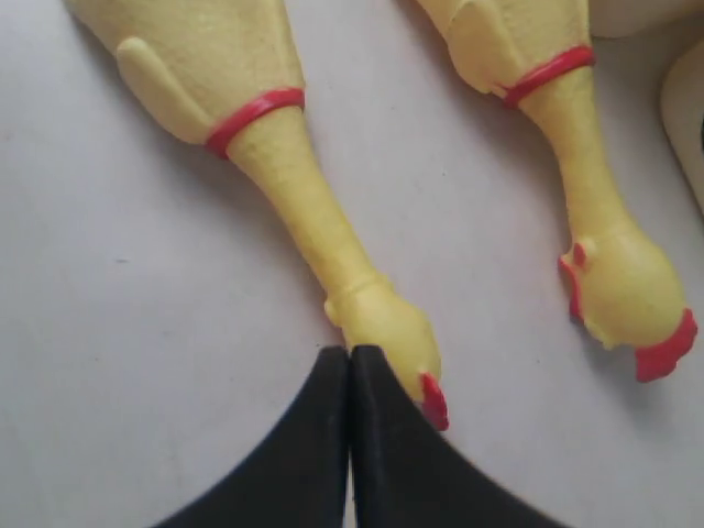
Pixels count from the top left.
**Question:** Does the hand's line of travel pass the chicken at (211, 66) at a distance of 0.05 m or less?
**Answer:** no

**Question:** Robot, how far forward along the approach axis is the chicken at (211, 66) from your fingertips?
**Answer:** 0.134 m

